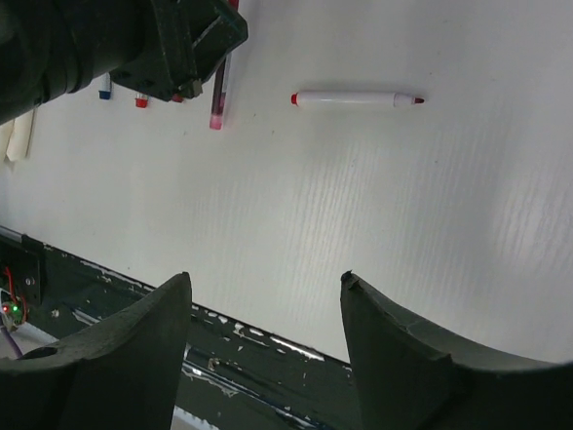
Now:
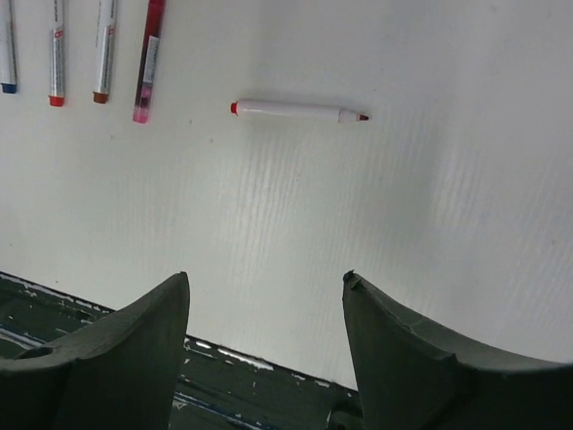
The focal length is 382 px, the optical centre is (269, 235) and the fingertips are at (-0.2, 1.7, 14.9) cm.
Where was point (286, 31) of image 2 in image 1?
[346, 24]
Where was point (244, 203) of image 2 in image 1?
[301, 190]
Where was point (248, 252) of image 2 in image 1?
[303, 239]
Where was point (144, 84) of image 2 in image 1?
[222, 95]
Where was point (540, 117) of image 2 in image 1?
out of view
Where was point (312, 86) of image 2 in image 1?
[369, 73]
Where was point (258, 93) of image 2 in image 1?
[318, 83]
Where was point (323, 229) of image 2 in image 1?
[377, 215]
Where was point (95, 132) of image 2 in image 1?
[172, 129]
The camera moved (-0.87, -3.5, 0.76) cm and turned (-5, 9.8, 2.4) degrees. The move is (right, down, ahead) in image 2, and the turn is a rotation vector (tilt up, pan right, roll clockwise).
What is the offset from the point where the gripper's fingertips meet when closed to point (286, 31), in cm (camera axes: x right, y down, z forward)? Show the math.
In image 1: (346, 24)
Lens distortion: small
Without the rotation = (346, 24) rotated by (5, -9.8, -2.4) degrees = (272, -19)
Parallax in y = -19 - 31 = -50 px
Pixels from centre = -19 - 235 = -254 px
Depth = (focal length * move down - pixels from centre * move ahead) / parallax = (382 * (-3.5) - (-254) * 0.76) / (-50) = (-1337 - (-193.04)) / (-50) = -1143.96 / (-50) = 22.9 cm
Right of the camera = (x - centre x) * depth / focal length = (286 - 269) * 22.9 / 382 = 1.0 cm
Down from the camera = (y - centre y) * depth / focal length = (31 - 235) * 22.9 / 382 = -12.2 cm
Offset = (right, down, depth) - fingertips = (1.0, -12.2, 22.9) - (-0.2, 1.7, 14.9) = (1.2, -13.9, 8.0) cm
If I closed now, would that point be between the fingertips? no
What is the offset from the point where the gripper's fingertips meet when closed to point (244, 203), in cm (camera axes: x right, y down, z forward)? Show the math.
In image 1: (301, 190)
Lens distortion: small
Without the rotation = (301, 190) rotated by (5, -9.8, -2.4) degrees = (233, 156)
Parallax in y = 156 - 203 = -47 px
Pixels from centre = 156 - 235 = -79 px
Depth = (focal length * move down - pixels from centre * move ahead) / parallax = (382 * (-3.5) - (-79) * 0.76) / (-47) = (-1337 - (-60.04)) / (-47) = -1276.96 / (-47) = 27.2 cm
Right of the camera = (x - centre x) * depth / focal length = (244 - 269) * 27.2 / 382 = -1.8 cm
Down from the camera = (y - centre y) * depth / focal length = (203 - 235) * 27.2 / 382 = -2.3 cm
Offset = (right, down, depth) - fingertips = (-1.8, -2.3, 27.2) - (-0.2, 1.7, 14.9) = (-1.6, -4.0, 12.3) cm
If I closed now, would that point be between the fingertips? no
